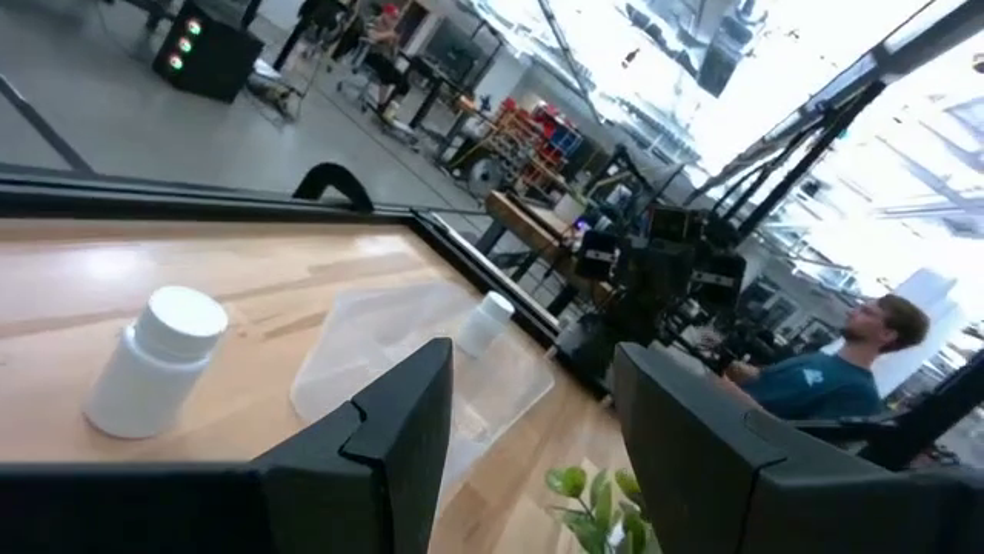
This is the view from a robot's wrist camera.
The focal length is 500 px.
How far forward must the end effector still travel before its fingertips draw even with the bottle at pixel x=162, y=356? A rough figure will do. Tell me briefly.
Still 109 millimetres.
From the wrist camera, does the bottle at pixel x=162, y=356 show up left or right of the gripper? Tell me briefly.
My answer: left.
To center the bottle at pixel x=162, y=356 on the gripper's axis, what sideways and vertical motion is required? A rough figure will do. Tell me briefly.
It's 167 millimetres left and 57 millimetres down.
